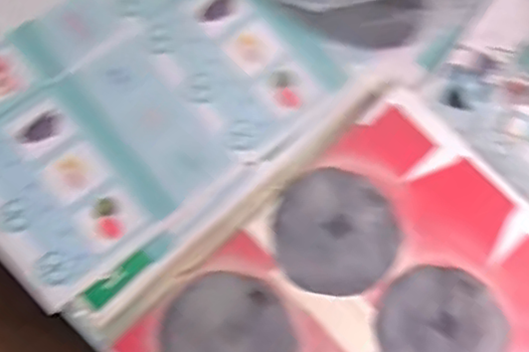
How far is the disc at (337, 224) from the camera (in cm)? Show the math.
Opposite edges: (272, 232), (403, 233)
True size ≈ 15.0 cm
Size in pixels = √((403 − 272)² + (233 − 232)²) = 131 px
Focal length ≈ 660 px
Depth = focal length × true size / size in pixels = 660 × 15.0 / 131 = 75.6 cm
